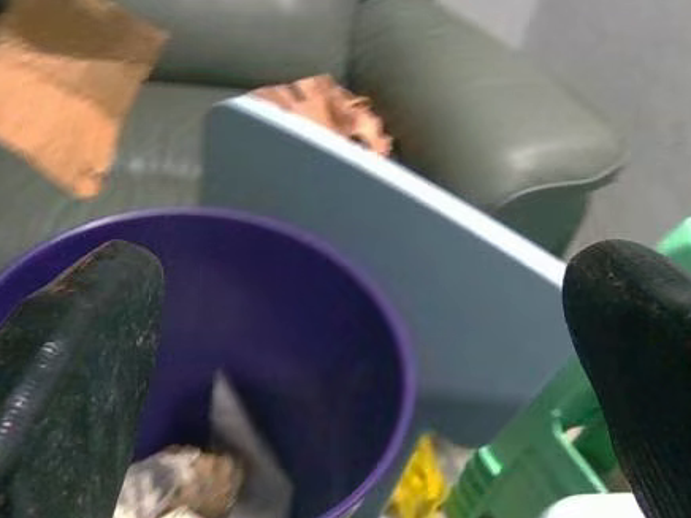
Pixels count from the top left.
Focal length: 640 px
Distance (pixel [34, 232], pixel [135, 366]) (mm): 687
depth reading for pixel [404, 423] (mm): 378
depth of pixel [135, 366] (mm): 85
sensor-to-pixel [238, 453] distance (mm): 617
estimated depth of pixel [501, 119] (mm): 839
